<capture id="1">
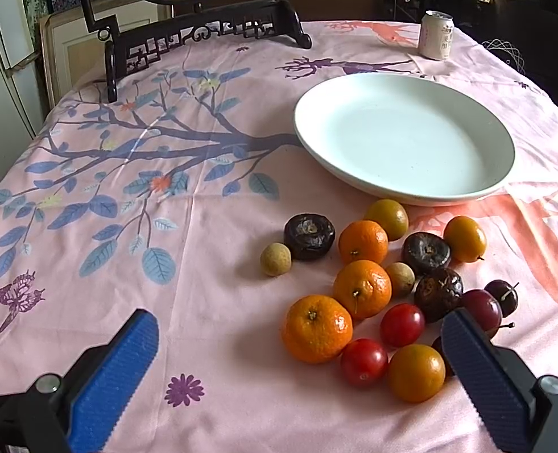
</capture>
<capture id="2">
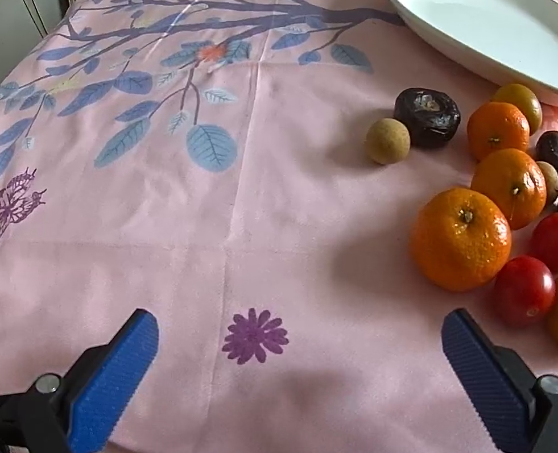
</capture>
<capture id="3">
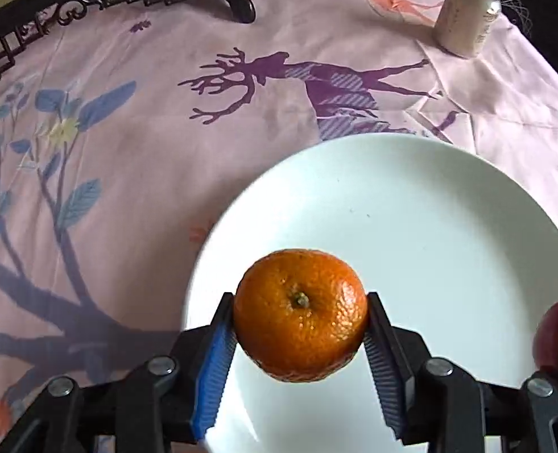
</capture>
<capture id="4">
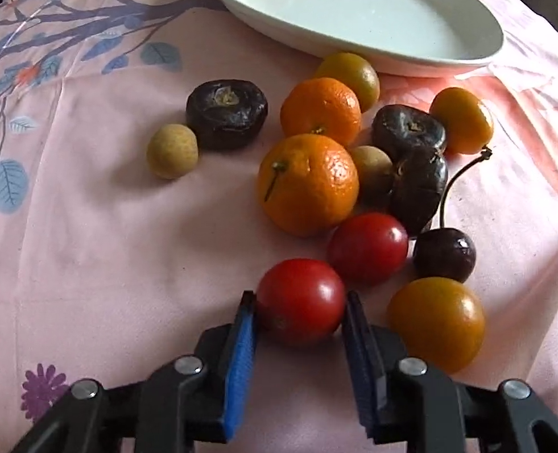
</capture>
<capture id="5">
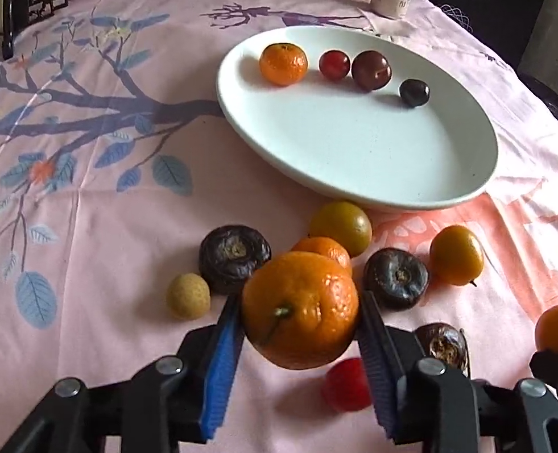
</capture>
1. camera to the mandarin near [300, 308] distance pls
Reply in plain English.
From where the picture was taken, the mandarin near [300, 308] is about 9.7 cm away.
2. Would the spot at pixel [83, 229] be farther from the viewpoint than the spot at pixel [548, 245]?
Nope
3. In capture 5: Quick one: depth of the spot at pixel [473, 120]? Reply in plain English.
The range from the camera to the spot at pixel [473, 120] is 29.5 cm.
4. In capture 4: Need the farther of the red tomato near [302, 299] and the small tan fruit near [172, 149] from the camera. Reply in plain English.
Checking the red tomato near [302, 299] against the small tan fruit near [172, 149], the farther from the camera turns out to be the small tan fruit.
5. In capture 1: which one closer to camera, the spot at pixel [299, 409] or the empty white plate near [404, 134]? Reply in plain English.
The nearer to the camera, of the spot at pixel [299, 409] and the empty white plate near [404, 134], is the spot at pixel [299, 409].
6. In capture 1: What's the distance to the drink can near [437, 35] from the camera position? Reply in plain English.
The drink can near [437, 35] has a depth from the camera of 53.2 cm.
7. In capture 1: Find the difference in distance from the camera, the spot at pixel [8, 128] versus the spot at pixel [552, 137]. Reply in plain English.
Behind the spot at pixel [552, 137], at a greater camera distance, sits the spot at pixel [8, 128], by 73.0 cm.
